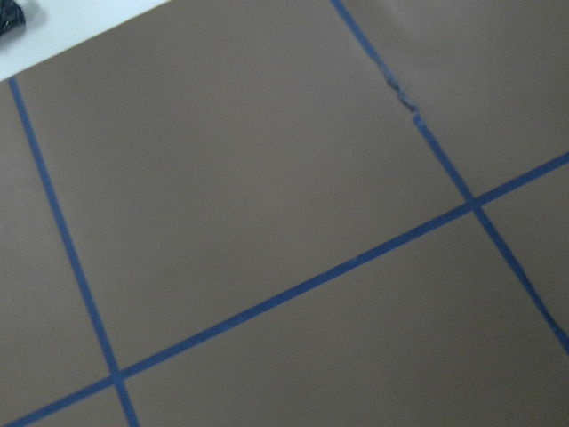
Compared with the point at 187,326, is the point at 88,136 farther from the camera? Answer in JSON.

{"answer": true}

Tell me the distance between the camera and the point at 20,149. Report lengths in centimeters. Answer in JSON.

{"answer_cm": 48.5}

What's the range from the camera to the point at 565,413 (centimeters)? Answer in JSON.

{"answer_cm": 36.5}

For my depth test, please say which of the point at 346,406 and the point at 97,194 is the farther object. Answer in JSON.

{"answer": "point at 97,194"}

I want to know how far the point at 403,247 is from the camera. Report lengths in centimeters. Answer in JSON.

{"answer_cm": 41.4}

